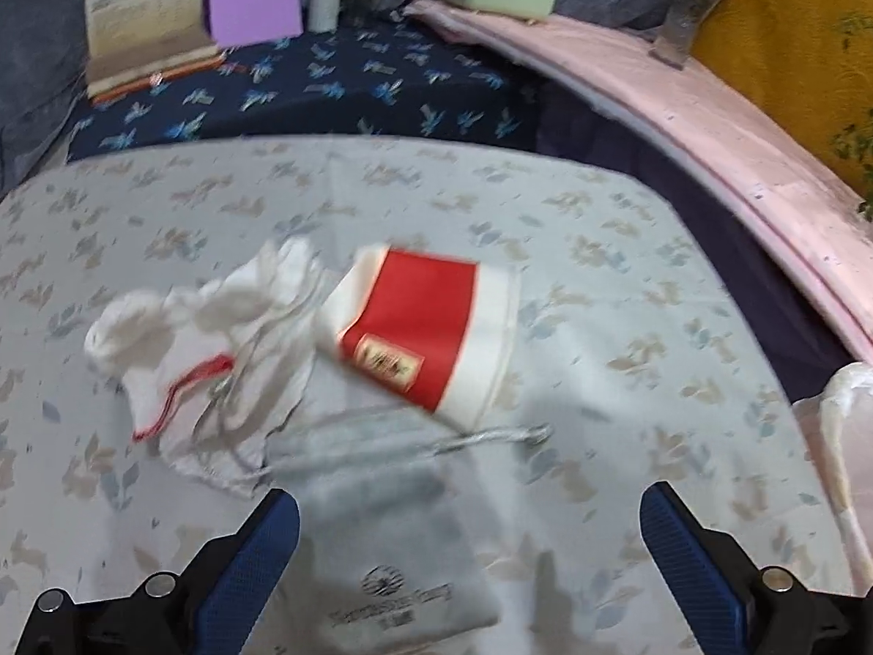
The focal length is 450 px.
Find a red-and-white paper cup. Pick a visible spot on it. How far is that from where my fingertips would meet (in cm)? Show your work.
Where the fingertips would meet: at (465, 477), depth ≈ 13.1 cm
Red-and-white paper cup: at (429, 325), depth ≈ 19.5 cm
Ahead = object depth - fingertip depth = 19.5 - 13.1 = 6.4 cm
Right of the fingertips ≈ -1.6 cm
Down from the fingertips ≈ -5.0 cm
Total distance = √(ahead² + right² + down²) = √(6.4² + (-1.6)² + (-5.0)²) = 8.3 cm
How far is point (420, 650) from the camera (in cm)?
14.5
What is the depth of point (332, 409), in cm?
19.8
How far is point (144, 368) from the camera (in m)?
0.157
